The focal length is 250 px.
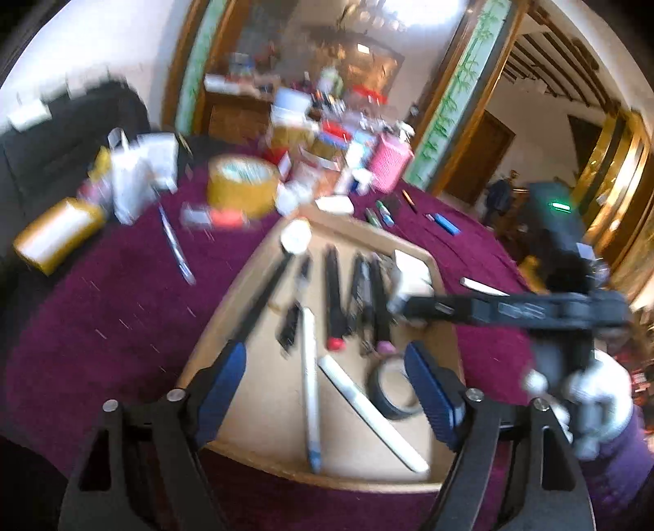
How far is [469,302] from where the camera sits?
0.136 m

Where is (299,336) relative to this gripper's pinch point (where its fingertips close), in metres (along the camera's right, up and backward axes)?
(-0.023, -0.019, -0.085)

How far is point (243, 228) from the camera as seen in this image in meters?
0.305

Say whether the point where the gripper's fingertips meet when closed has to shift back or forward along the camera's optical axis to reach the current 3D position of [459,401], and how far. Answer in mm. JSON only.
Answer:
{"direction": "back", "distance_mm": 60}

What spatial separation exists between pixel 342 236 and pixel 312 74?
1.299m

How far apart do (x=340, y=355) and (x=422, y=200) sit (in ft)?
2.078

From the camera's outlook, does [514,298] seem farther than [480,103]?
No

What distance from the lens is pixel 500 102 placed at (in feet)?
10.085

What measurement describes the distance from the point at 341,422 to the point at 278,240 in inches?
7.71

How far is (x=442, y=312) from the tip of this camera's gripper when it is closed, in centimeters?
8.4

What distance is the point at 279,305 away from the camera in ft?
0.769

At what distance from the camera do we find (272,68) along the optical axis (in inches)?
41.62

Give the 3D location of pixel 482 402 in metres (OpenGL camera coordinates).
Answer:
(0.054, -0.044, -0.066)

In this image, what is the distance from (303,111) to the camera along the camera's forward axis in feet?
1.349

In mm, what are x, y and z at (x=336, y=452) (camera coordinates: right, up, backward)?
(8, -128, -148)

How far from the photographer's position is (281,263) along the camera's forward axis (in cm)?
26.4

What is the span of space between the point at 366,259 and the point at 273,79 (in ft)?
4.569

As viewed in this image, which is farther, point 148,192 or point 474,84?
point 474,84

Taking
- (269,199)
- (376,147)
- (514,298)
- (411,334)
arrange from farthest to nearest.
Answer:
(376,147) > (269,199) > (411,334) > (514,298)

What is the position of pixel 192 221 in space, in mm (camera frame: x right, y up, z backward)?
(-162, 65, -271)

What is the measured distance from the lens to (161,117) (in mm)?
1069

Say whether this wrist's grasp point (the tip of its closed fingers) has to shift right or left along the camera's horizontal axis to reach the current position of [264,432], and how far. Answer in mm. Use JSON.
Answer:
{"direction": "left", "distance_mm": 42}

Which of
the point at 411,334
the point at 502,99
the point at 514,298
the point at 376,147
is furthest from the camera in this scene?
the point at 502,99

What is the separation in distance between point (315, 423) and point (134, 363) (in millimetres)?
144

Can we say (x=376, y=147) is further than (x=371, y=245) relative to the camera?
Yes

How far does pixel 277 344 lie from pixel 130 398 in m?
0.130

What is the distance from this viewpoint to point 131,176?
0.567 meters
